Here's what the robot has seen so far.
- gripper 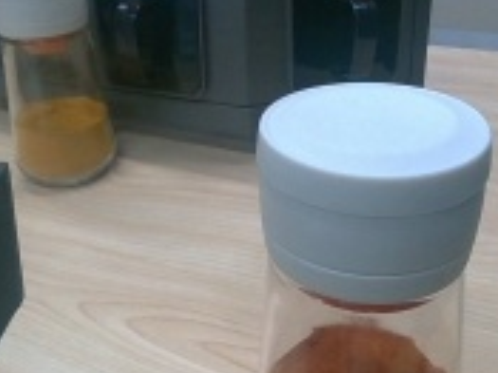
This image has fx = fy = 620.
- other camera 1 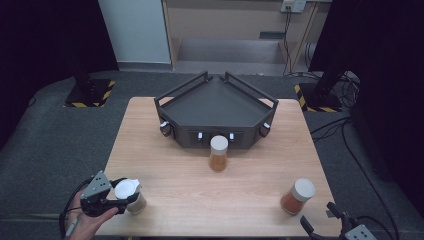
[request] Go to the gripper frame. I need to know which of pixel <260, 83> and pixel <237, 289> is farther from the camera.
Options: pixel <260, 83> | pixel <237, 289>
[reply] pixel <260, 83>
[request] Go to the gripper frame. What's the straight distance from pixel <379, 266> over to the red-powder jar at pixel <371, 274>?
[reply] 0.3 cm
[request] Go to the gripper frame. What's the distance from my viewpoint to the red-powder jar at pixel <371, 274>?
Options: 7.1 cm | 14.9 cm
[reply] 14.9 cm
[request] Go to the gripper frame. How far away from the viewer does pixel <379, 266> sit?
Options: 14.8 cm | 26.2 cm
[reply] 14.8 cm
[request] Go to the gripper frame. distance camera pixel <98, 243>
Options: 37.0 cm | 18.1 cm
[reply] 37.0 cm
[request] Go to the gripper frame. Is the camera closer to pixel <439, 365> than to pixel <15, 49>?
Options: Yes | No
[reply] Yes
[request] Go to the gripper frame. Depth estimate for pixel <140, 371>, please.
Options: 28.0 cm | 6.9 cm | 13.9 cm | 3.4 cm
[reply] 28.0 cm
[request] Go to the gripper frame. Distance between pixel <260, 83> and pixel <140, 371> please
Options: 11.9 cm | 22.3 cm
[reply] 22.3 cm
